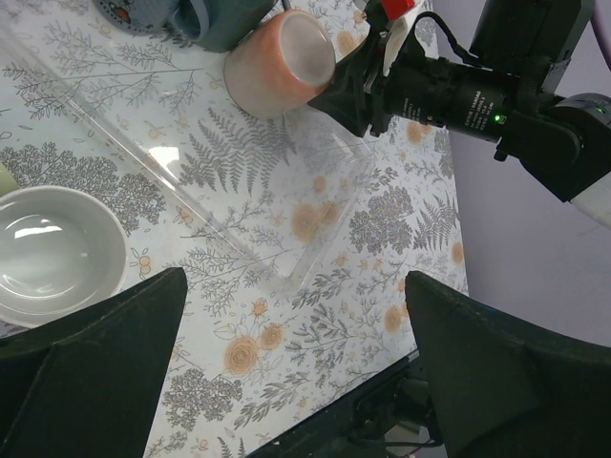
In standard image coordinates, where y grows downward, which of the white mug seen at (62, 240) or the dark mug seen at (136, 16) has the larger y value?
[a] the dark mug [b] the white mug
b
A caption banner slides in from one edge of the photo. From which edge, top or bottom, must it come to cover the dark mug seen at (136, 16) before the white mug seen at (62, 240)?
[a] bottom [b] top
b
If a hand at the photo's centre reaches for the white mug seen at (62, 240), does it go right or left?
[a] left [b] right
a
